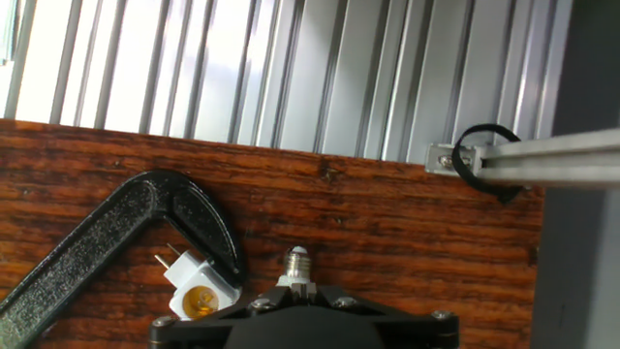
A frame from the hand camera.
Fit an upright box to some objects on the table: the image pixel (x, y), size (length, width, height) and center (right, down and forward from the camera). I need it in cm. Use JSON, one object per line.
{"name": "white light socket adapter", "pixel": [200, 292], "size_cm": [7.4, 4.6, 4.2], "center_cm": [-10.0, 9.4, 38.1]}

